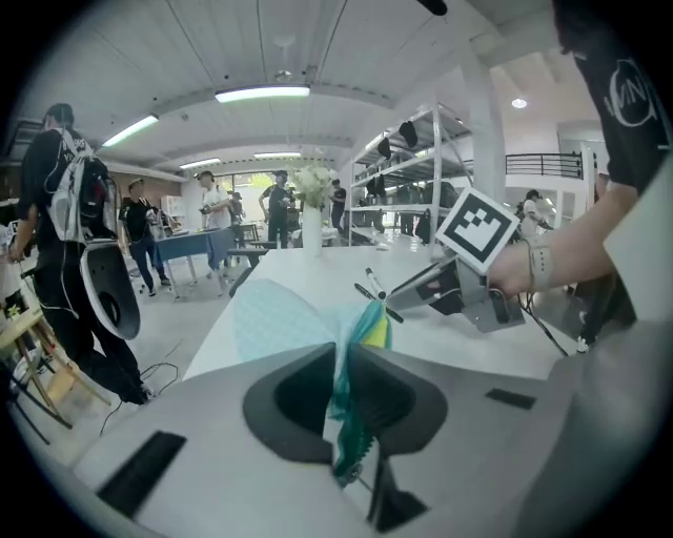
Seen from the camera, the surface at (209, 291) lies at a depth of 1.80m.
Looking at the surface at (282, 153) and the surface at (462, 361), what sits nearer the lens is the surface at (462, 361).
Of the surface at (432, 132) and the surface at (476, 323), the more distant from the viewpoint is the surface at (432, 132).
